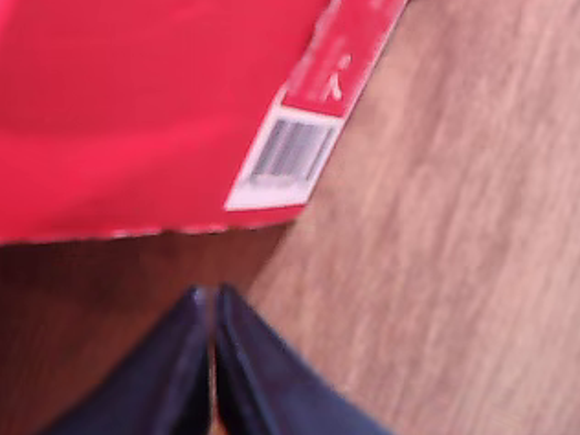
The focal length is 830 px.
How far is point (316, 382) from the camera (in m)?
0.098
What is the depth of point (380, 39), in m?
0.156
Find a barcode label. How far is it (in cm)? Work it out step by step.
Location: (285, 160)
Edge pixels: (264, 205), (308, 113)
Size in pixels = √((308 − 264)² + (205 − 113)²) = 102 px
Actual size ≈ 1.8 cm
Depth = focal length × actual size ÷ size in pixels = 830 × 1.8 ÷ 102 = 14.6 cm
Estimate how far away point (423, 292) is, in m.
0.165
